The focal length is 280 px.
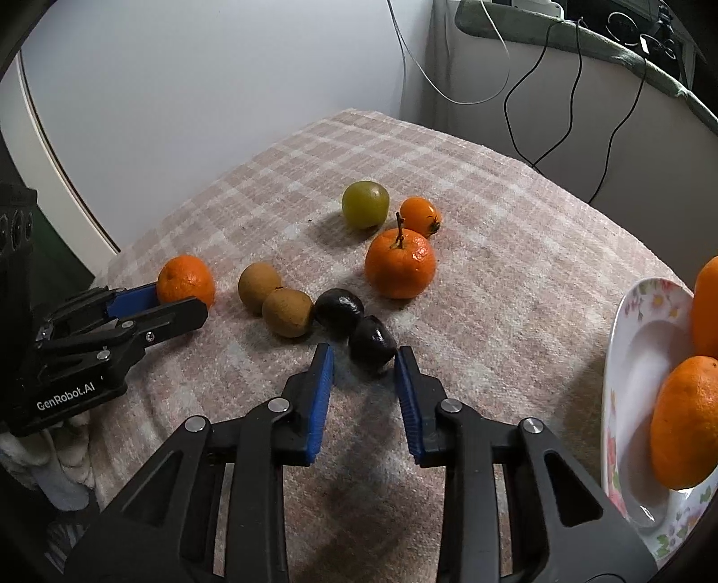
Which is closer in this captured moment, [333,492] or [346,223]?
[333,492]

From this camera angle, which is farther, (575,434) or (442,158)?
(442,158)

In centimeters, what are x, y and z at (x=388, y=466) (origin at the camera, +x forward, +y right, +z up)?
(9.8, 1.2, -7.7)

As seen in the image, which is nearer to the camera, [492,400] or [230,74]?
[492,400]

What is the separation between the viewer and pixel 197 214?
0.22 meters

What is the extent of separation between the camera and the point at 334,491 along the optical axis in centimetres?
9.2

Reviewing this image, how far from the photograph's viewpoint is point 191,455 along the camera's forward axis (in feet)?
0.16

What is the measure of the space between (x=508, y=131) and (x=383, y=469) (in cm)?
54.8

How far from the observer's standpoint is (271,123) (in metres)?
0.29

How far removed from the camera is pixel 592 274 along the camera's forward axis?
14.5cm

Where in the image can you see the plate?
(638, 350)

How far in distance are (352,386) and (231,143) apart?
0.30 metres

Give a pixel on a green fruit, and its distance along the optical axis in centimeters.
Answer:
(365, 204), 16.7 centimeters

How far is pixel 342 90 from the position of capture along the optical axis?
0.34 m

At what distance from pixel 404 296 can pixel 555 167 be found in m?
0.47

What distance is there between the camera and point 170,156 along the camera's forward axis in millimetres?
221

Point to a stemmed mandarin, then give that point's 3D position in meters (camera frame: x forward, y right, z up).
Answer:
(399, 264), at (0.133, 0.019, 0.009)

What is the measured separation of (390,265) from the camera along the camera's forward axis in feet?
0.44

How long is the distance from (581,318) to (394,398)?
0.12m

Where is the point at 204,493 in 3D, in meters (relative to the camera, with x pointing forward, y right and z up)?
(0.044, -0.038, -0.051)
